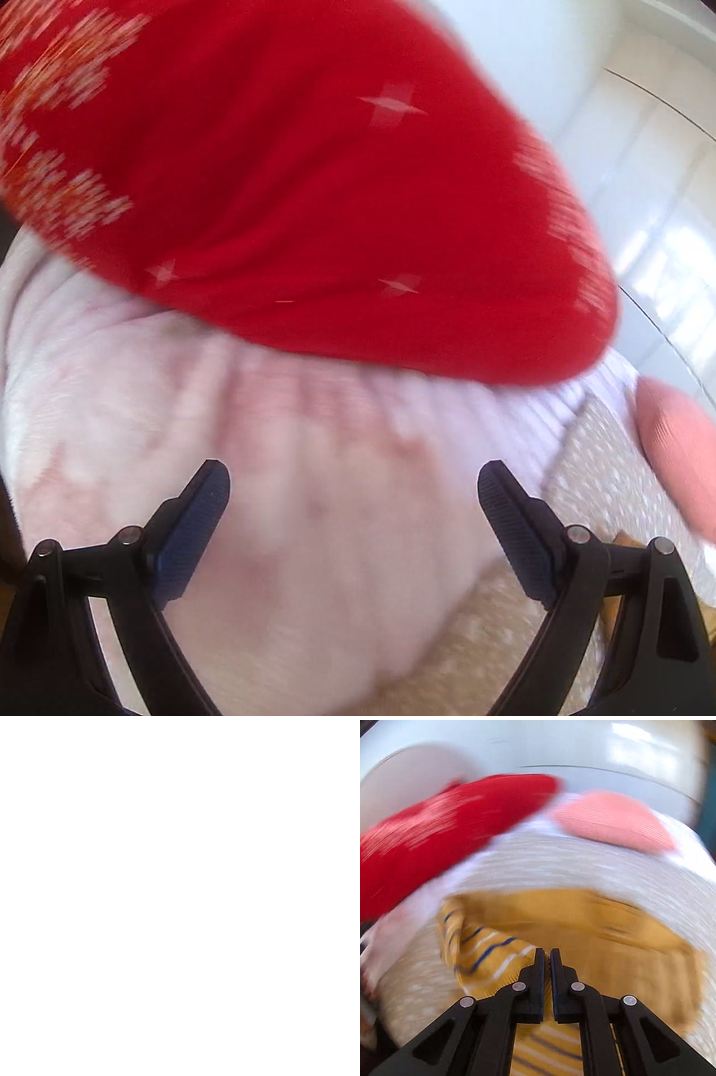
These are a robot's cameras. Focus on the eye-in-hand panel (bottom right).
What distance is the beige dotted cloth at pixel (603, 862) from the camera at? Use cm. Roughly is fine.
42 centimetres
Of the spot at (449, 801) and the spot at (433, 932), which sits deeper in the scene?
the spot at (449, 801)
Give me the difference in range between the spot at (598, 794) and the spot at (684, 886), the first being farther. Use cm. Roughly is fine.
11 centimetres
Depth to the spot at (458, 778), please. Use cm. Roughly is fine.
100 centimetres
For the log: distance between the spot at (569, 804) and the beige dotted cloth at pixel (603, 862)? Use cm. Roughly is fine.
21 centimetres
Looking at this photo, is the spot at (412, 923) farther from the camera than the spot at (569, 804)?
no
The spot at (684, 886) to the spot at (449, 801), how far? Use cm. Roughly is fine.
71 centimetres
